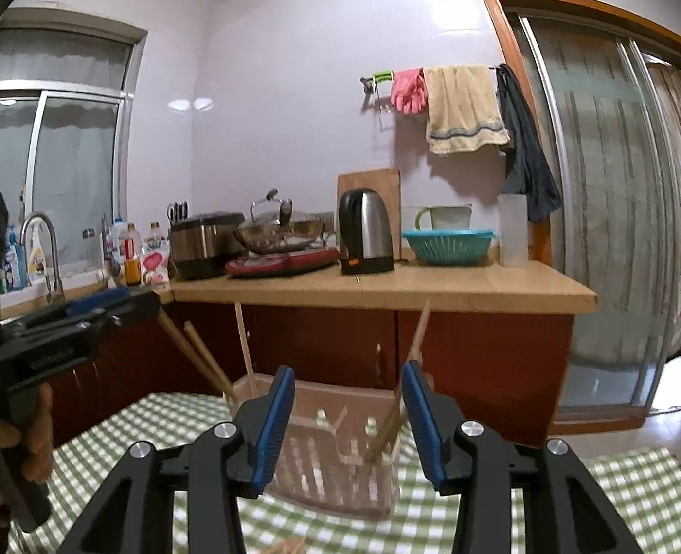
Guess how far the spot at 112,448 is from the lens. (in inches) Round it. About 14 inches.
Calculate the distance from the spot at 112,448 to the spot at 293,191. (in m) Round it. About 1.18 metres.
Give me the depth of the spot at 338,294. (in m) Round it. About 0.62 metres.
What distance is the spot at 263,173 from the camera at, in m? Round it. About 1.35 metres.
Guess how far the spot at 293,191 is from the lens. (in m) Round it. About 1.30 metres.
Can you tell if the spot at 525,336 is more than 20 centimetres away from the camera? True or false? True.
